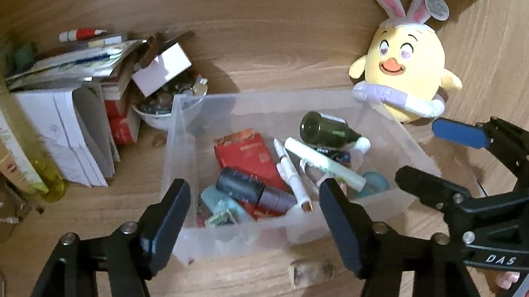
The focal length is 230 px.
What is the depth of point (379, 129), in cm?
27.3
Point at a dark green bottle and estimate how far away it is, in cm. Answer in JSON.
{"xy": [320, 129], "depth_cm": 26.5}
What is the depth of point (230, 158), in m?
0.245
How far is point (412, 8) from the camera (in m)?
0.295
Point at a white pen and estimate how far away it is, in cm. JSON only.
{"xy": [293, 181], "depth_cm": 21.3}
